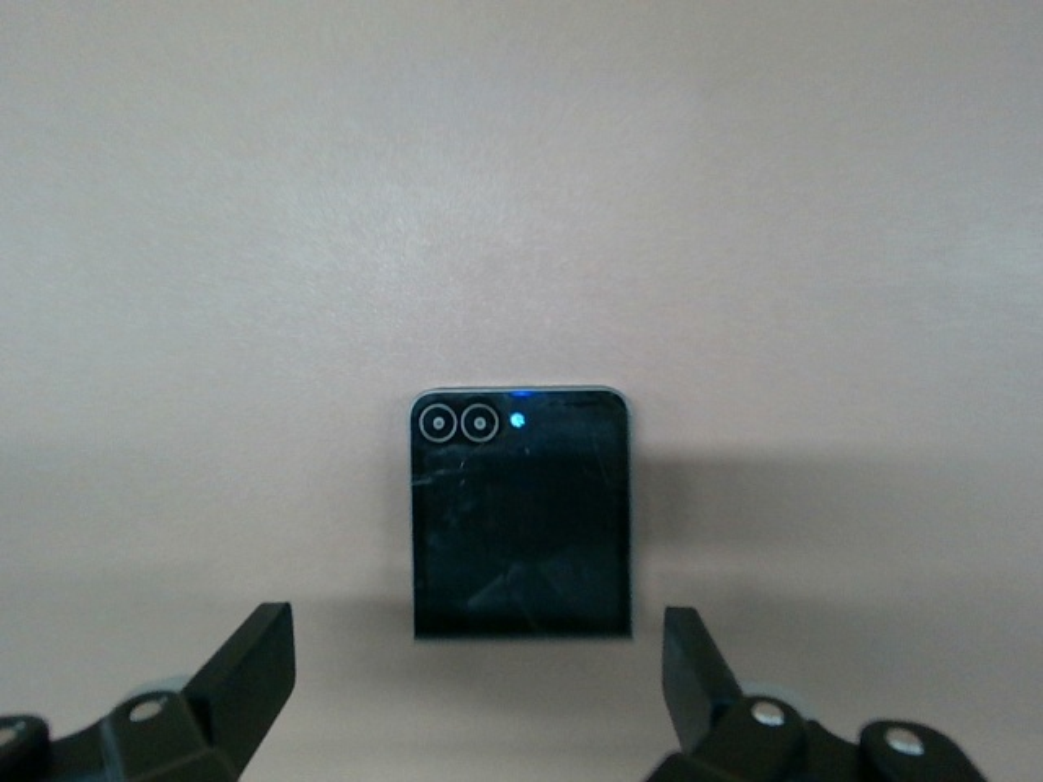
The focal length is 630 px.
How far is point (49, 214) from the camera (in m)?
0.220
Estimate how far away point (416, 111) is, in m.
0.215
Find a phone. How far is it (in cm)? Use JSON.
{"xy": [519, 468], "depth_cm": 21.3}
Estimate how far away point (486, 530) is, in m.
0.214
